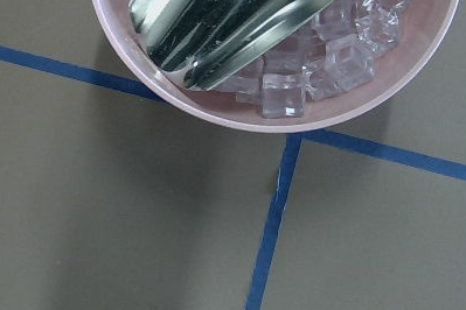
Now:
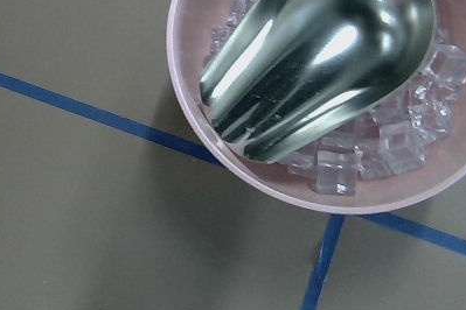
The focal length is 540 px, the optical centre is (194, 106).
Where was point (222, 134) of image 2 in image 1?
[160, 66]
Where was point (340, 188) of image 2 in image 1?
[289, 110]
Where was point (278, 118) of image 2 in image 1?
[218, 43]
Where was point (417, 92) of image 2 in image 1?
[364, 4]
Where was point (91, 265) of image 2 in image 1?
[44, 217]
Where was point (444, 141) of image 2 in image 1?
[394, 52]
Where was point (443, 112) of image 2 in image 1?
[391, 21]
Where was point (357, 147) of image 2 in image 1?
[305, 67]
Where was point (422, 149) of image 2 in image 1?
[371, 62]
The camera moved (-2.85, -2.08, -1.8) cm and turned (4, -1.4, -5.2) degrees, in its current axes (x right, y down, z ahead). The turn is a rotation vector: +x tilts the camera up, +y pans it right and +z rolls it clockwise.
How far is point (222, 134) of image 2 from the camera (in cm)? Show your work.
Same point in image 1: (160, 66)
Lens distortion: small
With the camera's turn undone = (160, 66) rotated by (-4, 1.4, 5.2) degrees = (175, 101)
Shift in x = 175 - 222 = -47 px
Pixels from centre = 175 - 194 = -19 px
Depth = (focal length · move right - pixels from centre · move ahead) / shift = (540 · (-2.85) - (-19) · (-1.8)) / (-47) = (-1539 - 34.2) / (-47) = -1573.2 / (-47) = 33.5 cm
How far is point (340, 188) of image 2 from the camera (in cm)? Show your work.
Same point in image 1: (289, 110)
Lens distortion: small
With the camera's turn undone = (289, 110) rotated by (-4, 1.4, 5.2) degrees = (301, 157)
Shift in x = 301 - 340 = -39 px
Pixels from centre = 301 - 194 = 107 px
Depth = (focal length · move right - pixels from centre · move ahead) / shift = (540 · (-2.85) - 107 · (-1.8)) / (-39) = (-1539 - (-192.6)) / (-39) = -1346.4 / (-39) = 34.5 cm
